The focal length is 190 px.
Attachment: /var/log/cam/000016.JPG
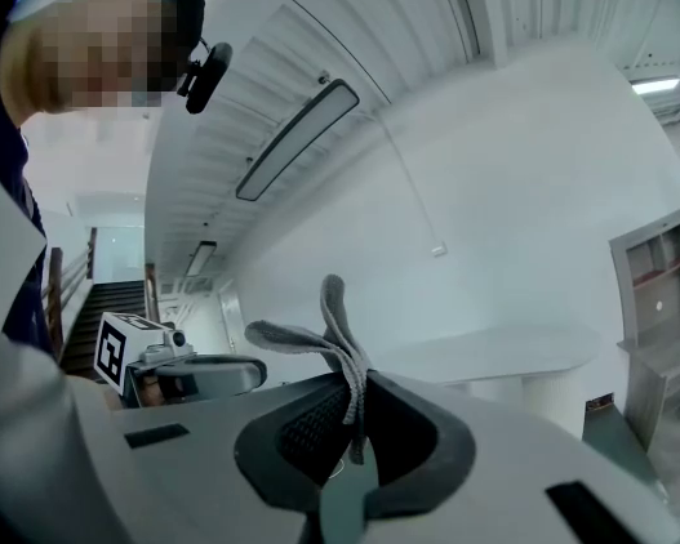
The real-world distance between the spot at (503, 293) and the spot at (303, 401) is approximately 129.4 centimeters.
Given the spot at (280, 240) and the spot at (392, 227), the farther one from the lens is the spot at (280, 240).
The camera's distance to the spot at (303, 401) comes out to 7.2 centimeters.
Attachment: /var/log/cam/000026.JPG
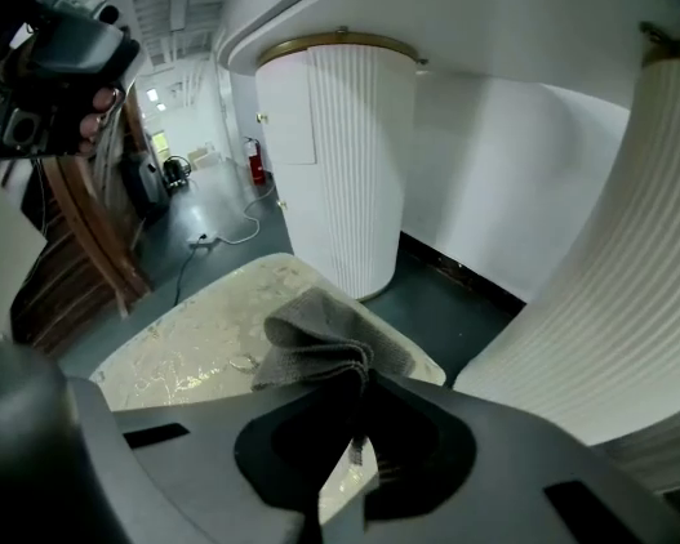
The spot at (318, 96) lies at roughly 29.7 centimeters from the camera.
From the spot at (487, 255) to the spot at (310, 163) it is 71.5 centimeters.
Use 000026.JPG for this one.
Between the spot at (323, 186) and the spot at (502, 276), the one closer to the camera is the spot at (323, 186).
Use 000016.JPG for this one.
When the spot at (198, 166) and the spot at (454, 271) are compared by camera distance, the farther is the spot at (198, 166).
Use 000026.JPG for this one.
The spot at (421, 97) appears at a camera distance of 52.0 centimeters.
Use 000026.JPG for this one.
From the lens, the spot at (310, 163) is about 40.7 centimeters away.
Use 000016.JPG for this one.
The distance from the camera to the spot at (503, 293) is 91.4 centimeters.
